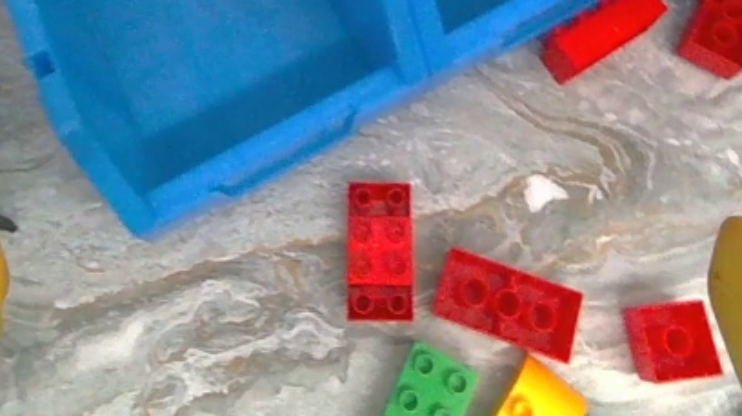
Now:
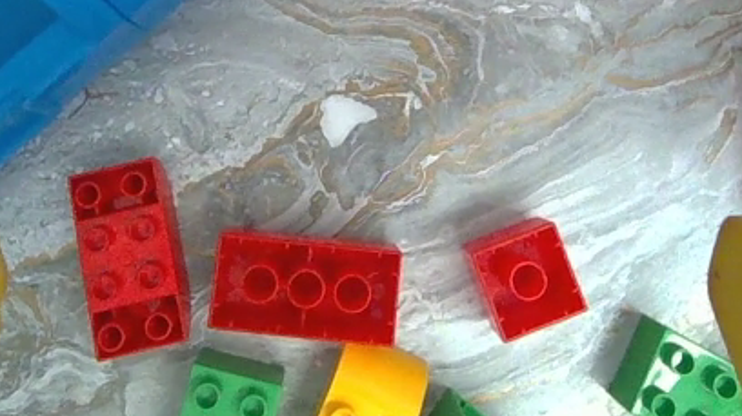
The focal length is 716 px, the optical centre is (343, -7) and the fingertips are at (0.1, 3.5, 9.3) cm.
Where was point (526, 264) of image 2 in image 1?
[677, 328]
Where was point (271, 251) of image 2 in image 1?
[487, 269]
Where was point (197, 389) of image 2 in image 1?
[417, 358]
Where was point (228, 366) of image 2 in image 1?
[438, 351]
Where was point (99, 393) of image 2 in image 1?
[330, 353]
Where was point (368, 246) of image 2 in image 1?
[558, 284]
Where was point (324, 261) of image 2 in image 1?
[524, 286]
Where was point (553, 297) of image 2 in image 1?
[696, 359]
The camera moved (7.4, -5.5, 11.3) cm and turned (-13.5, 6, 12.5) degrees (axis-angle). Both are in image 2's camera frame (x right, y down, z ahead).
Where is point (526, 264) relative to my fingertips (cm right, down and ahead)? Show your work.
In image 1: (677, 328)
Lens distortion: small
Corrected for the turn = (677, 328) rotated by (13.5, -6, -12.5) degrees = (612, 69)
Disparity in y = 69 - 264 = -195 px
Pixels from centre = 69 - (-7) = 76 px
Depth = (focal length * move down - pixels from centre * move ahead) / disparity = (716 * (-5.5) - 76 * 11.3) / (-195) = (-3938 - 858.8) / (-195) = -4796.8 / (-195) = 24.6 cm
Right of the camera = (x - centre x) * depth / focal length = (526 - 343) * 24.6 / 716 = 6.3 cm
Down from the camera = (y - centre y) * depth / focal length = (264 - (-7)) * 24.6 / 716 = 9.3 cm
From the fingertips = (right, down, depth) - fingertips = (6.3, 9.3, 24.6) - (0.1, 3.5, 9.3) = (6.2, 5.8, 15.3) cm
Between the fingers? no
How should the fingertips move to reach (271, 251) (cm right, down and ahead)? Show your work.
In image 1: (487, 269)
Lens distortion: small
Corrected for the turn = (487, 269) rotated by (13.5, -6, -12.5) degrees = (439, 60)
Disparity in y = 60 - 251 = -191 px
Pixels from centre = 60 - (-7) = 67 px
Depth = (focal length * move down - pixels from centre * move ahead) / disparity = (716 * (-5.5) - 67 * 11.3) / (-191) = (-3938 - 757.1) / (-191) = -4695.1 / (-191) = 24.6 cm
Right of the camera = (x - centre x) * depth / focal length = (271 - 343) * 24.6 / 716 = -2.5 cm
Down from the camera = (y - centre y) * depth / focal length = (251 - (-7)) * 24.6 / 716 = 8.9 cm
From the fingertips = (right, down, depth) - fingertips = (-2.5, 8.9, 24.6) - (0.1, 3.5, 9.3) = (-2.6, 5.4, 15.3) cm
Between the fingers? no
